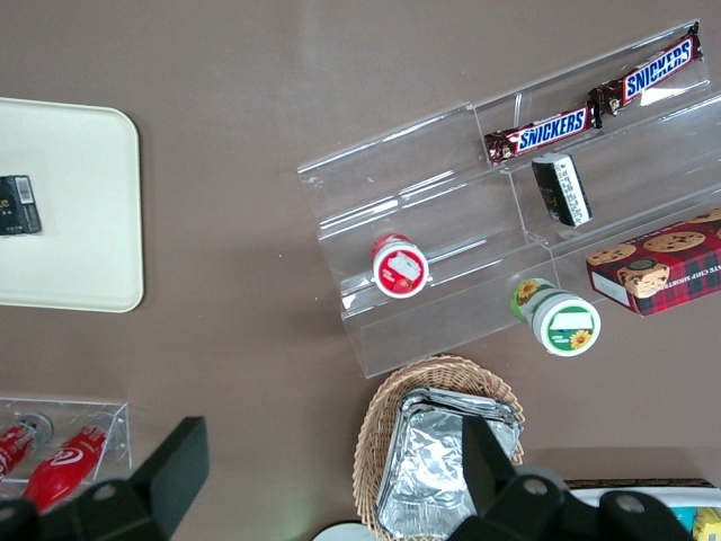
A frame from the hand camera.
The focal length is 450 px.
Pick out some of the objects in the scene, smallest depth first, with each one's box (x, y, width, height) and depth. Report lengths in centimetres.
1. white green-labeled container: [511, 278, 89, 78], 36.4 cm
2. white red-labeled container: [371, 233, 58, 66], 40.8 cm
3. small black box: [532, 153, 61, 74], 43.2 cm
4. chocolate bar: [484, 100, 115, 66], 49.8 cm
5. silver foil package: [376, 388, 146, 151], 56.1 cm
6. clear plastic tray: [299, 24, 422, 352], 57.4 cm
7. wicker basket: [354, 355, 170, 185], 60.7 cm

